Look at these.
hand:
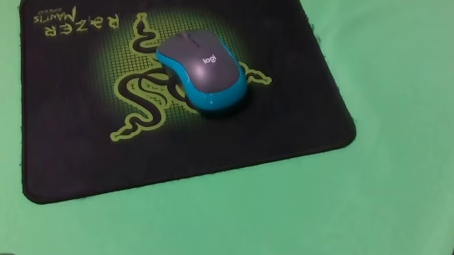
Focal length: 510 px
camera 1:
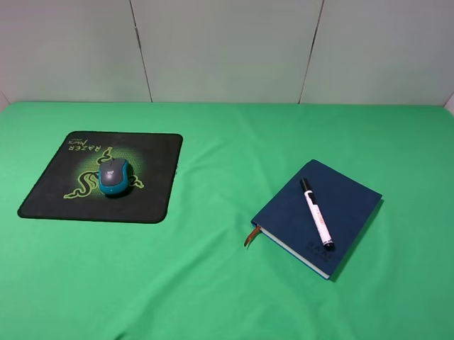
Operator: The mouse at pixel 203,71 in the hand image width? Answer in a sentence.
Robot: A grasp on the mouse at pixel 203,71 in the hand image requires a jaw opening of about 0.052 m.
